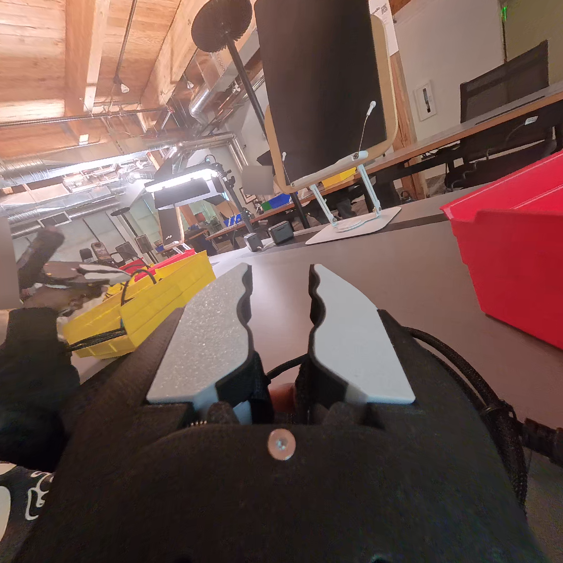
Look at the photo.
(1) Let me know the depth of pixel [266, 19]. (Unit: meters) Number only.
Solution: 0.573
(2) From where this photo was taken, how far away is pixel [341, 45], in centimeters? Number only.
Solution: 46.1
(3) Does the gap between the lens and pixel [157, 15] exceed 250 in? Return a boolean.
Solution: False
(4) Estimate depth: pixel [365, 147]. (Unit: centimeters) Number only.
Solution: 48.1
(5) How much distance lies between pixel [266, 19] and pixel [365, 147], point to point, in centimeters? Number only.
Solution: 42.8
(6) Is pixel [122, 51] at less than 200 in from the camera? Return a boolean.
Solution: True
